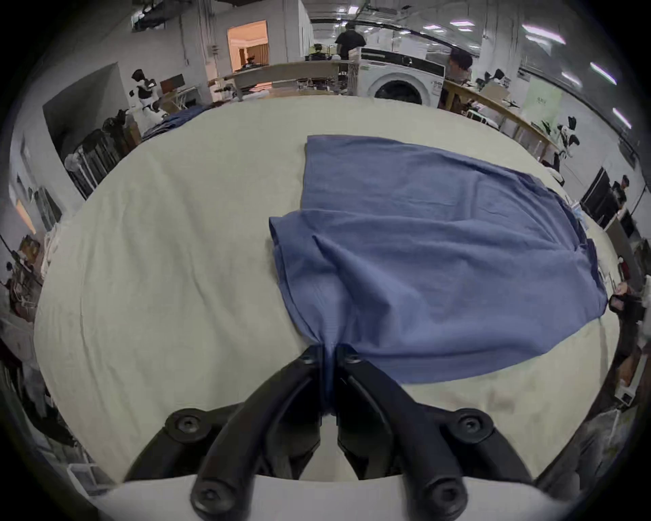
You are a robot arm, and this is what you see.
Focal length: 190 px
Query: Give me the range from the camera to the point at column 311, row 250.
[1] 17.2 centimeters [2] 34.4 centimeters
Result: 1
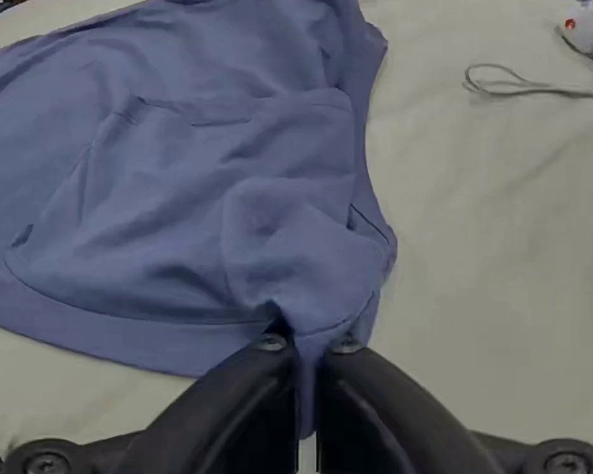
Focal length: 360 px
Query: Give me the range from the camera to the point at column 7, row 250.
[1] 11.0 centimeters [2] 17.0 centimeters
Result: 2
